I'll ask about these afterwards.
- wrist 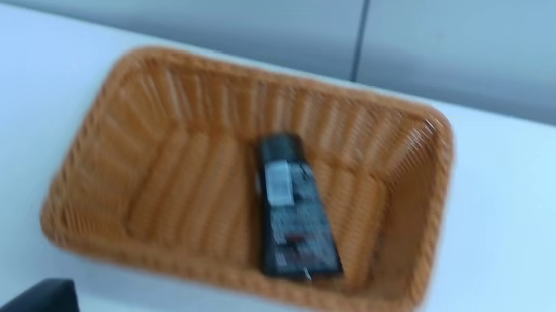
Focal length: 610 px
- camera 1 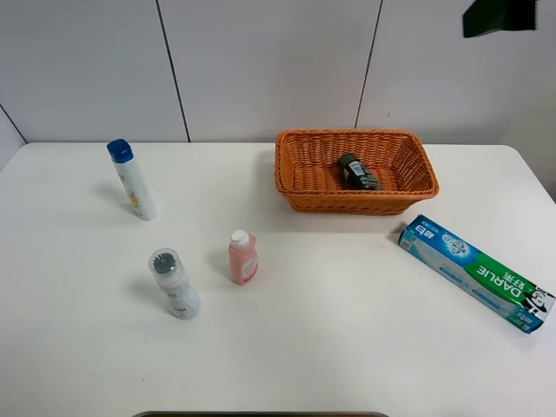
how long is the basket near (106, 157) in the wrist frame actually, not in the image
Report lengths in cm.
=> 29.7 cm.
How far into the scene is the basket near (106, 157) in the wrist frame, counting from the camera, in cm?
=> 51.4 cm.
